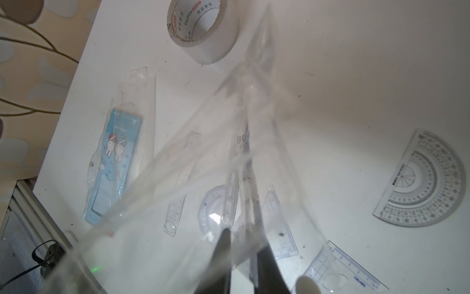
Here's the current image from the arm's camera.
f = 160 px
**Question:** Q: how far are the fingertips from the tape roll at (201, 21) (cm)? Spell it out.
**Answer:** thirty centimetres

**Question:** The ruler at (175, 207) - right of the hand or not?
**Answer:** no

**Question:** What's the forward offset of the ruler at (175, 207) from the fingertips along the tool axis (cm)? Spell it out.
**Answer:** thirteen centimetres

